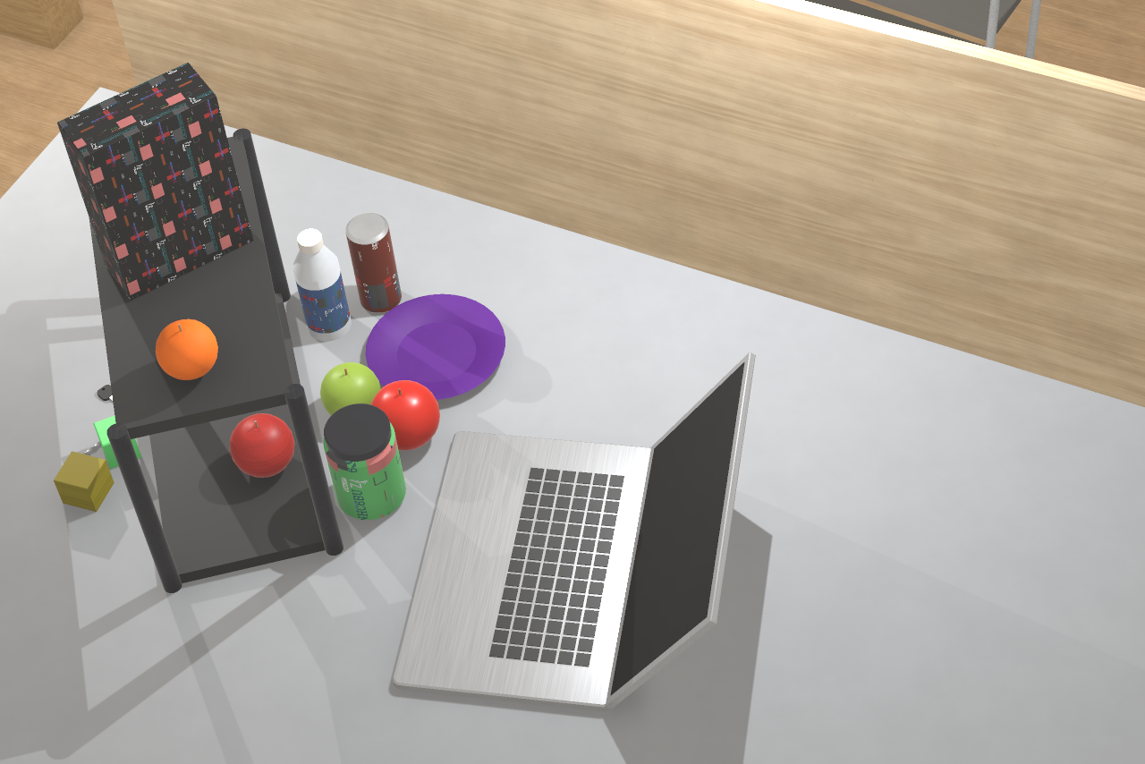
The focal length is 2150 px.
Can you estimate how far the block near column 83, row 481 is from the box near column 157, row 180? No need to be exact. 0.4 meters.
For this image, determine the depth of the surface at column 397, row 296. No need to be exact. 2.7 meters.
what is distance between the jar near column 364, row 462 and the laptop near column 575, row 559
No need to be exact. 0.3 meters.
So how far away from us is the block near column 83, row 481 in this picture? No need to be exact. 2.5 meters.
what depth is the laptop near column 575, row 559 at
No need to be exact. 2.4 meters.
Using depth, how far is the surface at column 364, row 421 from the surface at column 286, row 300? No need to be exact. 0.4 meters.
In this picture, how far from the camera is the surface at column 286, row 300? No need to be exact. 2.7 meters.
